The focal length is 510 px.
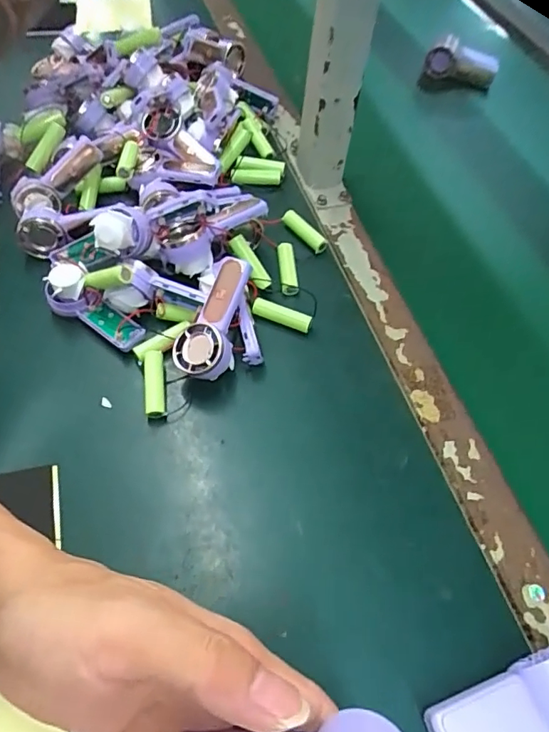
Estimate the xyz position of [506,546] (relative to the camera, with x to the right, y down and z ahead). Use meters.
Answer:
(0.155, 0.120, 0.339)

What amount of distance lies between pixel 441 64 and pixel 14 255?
56.4 cm

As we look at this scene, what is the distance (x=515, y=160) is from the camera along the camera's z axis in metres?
0.658

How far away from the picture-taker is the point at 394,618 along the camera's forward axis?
0.317 m

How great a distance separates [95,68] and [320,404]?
1.439 feet

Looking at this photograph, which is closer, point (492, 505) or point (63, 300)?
point (492, 505)

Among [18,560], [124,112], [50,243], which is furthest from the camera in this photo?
[124,112]

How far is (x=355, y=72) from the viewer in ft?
1.426

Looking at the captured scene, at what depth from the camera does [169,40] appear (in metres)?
0.574

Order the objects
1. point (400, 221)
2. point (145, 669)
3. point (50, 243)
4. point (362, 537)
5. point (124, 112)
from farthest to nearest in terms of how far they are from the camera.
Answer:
point (400, 221) → point (124, 112) → point (50, 243) → point (362, 537) → point (145, 669)

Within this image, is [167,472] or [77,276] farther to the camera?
[77,276]

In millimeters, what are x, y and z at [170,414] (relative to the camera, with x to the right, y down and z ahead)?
(-77, 36, 377)

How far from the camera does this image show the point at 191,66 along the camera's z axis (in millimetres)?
618

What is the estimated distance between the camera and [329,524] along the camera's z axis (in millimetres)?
342

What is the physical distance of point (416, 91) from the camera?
0.625 meters

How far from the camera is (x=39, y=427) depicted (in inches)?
15.00

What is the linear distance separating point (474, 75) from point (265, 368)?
529 mm

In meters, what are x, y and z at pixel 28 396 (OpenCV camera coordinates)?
(-0.190, 0.024, 0.393)

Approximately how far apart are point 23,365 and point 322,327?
244 millimetres

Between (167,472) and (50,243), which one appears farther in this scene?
(50,243)

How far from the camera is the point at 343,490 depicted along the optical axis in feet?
1.171

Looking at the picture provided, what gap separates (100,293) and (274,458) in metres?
0.195

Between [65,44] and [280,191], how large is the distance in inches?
13.97
